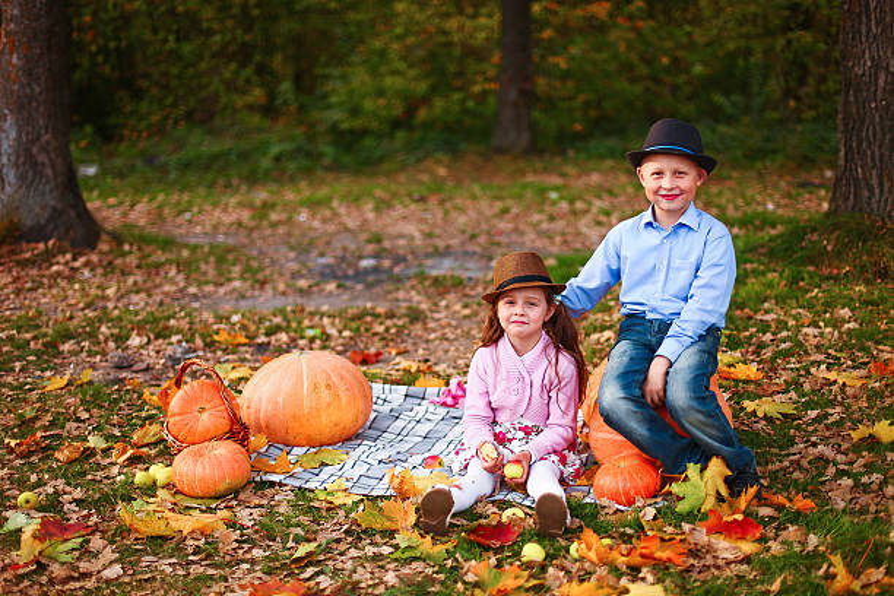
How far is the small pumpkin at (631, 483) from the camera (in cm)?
412.9
